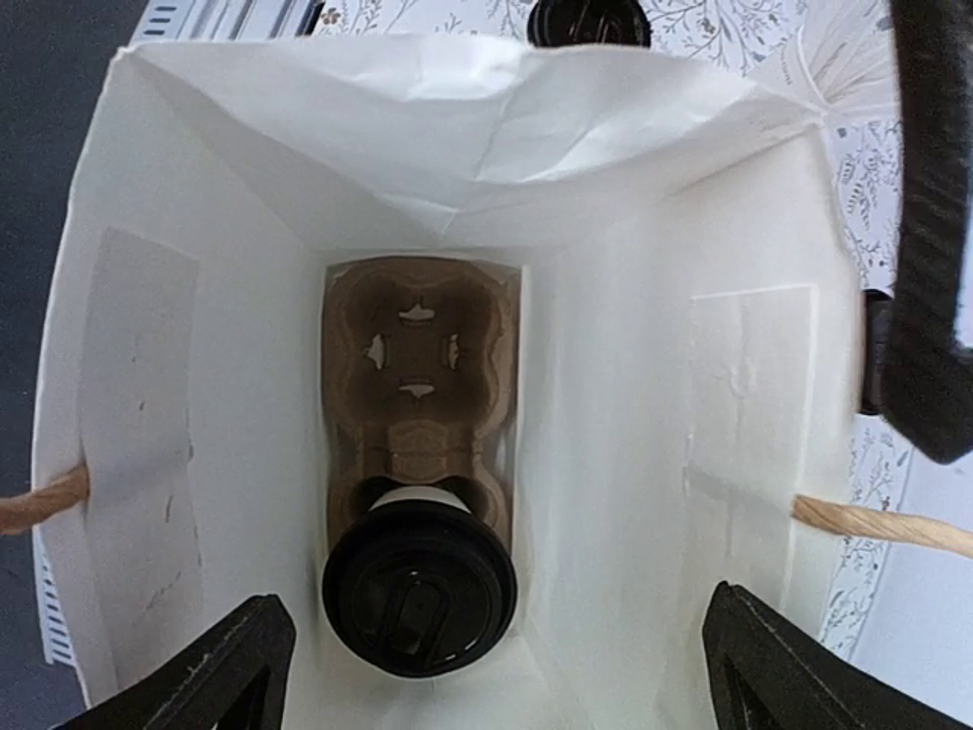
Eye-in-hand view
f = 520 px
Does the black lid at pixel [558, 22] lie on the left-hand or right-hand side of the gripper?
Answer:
Right
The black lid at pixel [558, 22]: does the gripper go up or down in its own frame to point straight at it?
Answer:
Up
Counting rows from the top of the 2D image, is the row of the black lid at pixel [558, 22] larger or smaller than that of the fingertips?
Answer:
Smaller
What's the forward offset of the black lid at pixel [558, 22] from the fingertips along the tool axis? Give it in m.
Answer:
0.324 m
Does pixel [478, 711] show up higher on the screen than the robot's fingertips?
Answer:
No
